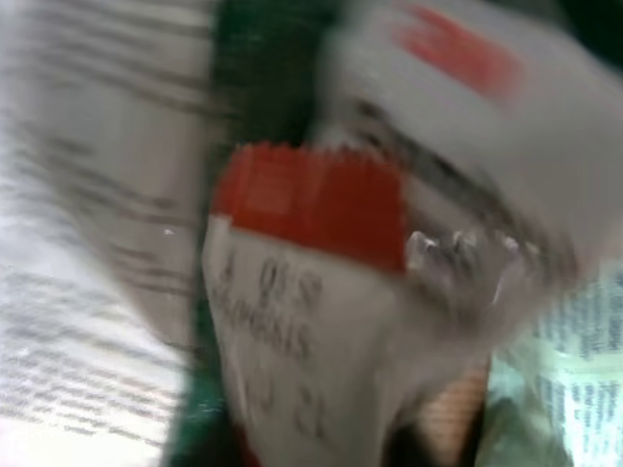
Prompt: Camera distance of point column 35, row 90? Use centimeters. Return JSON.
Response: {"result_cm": 9}

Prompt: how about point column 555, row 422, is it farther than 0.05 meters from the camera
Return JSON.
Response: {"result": true}

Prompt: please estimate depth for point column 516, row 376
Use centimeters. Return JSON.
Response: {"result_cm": 10}

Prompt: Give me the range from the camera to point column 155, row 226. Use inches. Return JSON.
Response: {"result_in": 4}

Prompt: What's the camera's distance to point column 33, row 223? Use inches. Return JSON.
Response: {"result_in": 4}

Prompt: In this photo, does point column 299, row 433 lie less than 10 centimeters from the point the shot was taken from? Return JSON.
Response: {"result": true}

